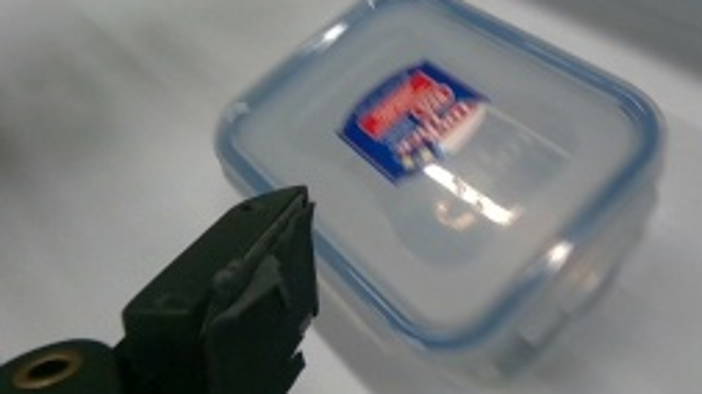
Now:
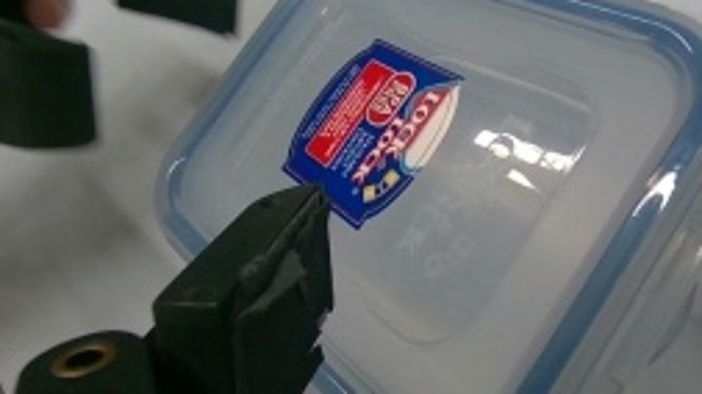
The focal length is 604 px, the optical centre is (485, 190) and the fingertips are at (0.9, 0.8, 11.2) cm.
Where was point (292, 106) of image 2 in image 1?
[350, 91]
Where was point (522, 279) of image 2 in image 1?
[506, 238]
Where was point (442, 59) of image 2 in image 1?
[473, 83]
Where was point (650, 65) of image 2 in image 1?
[616, 119]
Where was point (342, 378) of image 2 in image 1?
[365, 278]
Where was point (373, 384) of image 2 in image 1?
[388, 284]
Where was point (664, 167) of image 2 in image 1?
[615, 184]
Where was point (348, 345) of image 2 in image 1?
[374, 259]
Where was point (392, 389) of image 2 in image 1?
[403, 289]
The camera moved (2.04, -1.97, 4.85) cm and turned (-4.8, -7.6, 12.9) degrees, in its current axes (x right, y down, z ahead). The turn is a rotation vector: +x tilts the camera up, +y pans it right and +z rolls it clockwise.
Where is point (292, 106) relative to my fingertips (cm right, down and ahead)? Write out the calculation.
Match in image 1: (350, 91)
Lens distortion: small
Corrected for the turn = (350, 91) rotated by (4.8, 7.6, -12.9) degrees = (406, 65)
Disparity in x = 406 − 292 = 114 px
Pixels from centre = 406 − 485 = -79 px
Depth = (focal length × move right − pixels from centre × move ahead) / disparity = (604 × 2.04 − (-79) × 4.85) / 114 = (1232.16 − (-383.15)) / 114 = 1615.31 / 114 = 14.2 cm
Right of the camera = (x − centre x) × depth / focal length = (292 − 485) × 14.2 / 604 = -4.5 cm
Down from the camera = (y − centre y) × depth / focal length = (106 − 190) × 14.2 / 604 = -2.0 cm
From the fingertips = (right, down, depth) − fingertips = (-4.5, -2.0, 14.2) − (0.9, 0.8, 11.2) = (-5.4, -2.8, 3.0) cm
Between the fingers? no
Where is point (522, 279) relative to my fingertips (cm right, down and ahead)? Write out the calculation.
Match in image 1: (506, 238)
Lens distortion: small
Corrected for the turn = (506, 238) rotated by (4.8, 7.6, -12.9) degrees = (591, 173)
Disparity in y = 173 − 279 = -106 px
Pixels from centre = 173 − 190 = -17 px
Depth = (focal length × move down − pixels from centre × move ahead) / disparity = (604 × (-1.97) − (-17) × 4.85) / (-106) = (-1189.88 − (-82.45)) / (-106) = -1107.43 / (-106) = 10.4 cm
Right of the camera = (x − centre x) × depth / focal length = (522 − 485) × 10.4 / 604 = 0.6 cm
Down from the camera = (y − centre y) × depth / focal length = (279 − 190) × 10.4 / 604 = 1.5 cm
From the fingertips = (right, down, depth) − fingertips = (0.6, 1.5, 10.4) − (0.9, 0.8, 11.2) = (-0.3, 0.7, -0.8) cm
Between the fingers? yes
